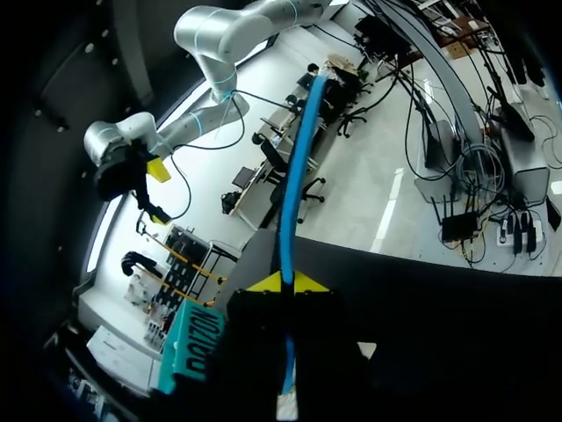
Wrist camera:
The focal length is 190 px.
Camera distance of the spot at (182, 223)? ~2.89 m.
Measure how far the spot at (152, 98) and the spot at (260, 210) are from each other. ~3.06 m.
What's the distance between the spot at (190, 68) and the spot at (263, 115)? ~1.98 m.
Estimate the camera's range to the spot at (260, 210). ~3.40 m.
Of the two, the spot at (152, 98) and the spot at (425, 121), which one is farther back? The spot at (152, 98).
